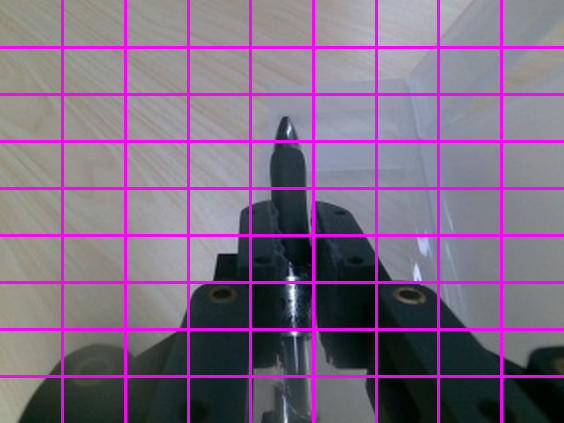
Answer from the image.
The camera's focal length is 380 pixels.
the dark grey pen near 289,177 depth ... 11.4 centimeters.
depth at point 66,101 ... 25.5 centimeters.
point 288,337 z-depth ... 8.9 centimeters.
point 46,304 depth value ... 17.4 centimeters.
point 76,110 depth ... 24.8 centimeters.
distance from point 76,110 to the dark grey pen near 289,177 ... 20.2 centimeters.
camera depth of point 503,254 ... 16.3 centimeters.
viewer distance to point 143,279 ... 17.4 centimeters.
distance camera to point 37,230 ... 19.7 centimeters.
